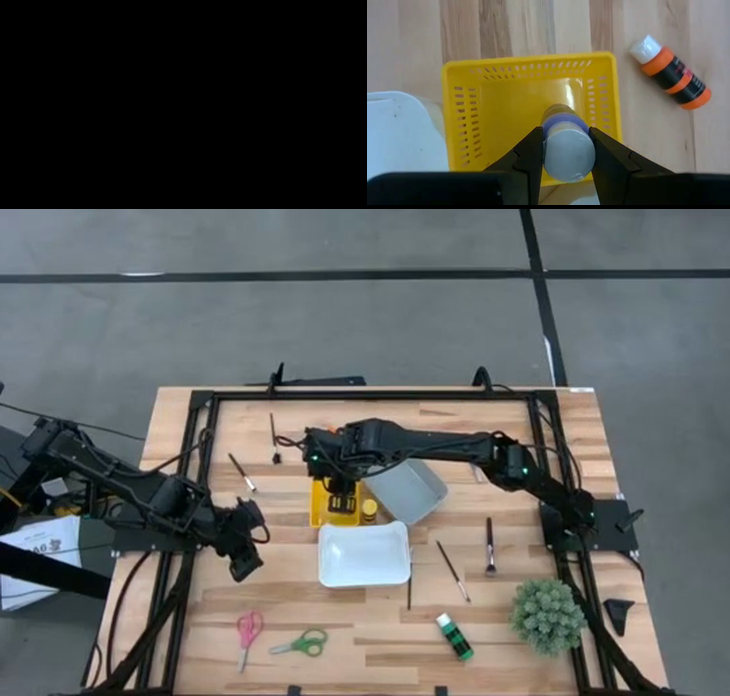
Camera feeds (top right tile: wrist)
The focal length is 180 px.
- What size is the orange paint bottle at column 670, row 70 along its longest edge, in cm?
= 10.0
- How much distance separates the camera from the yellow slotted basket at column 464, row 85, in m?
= 0.178
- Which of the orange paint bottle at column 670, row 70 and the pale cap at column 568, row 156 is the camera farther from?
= orange paint bottle
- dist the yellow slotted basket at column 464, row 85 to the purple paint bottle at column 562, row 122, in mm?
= 120
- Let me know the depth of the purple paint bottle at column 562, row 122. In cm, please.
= 10.4
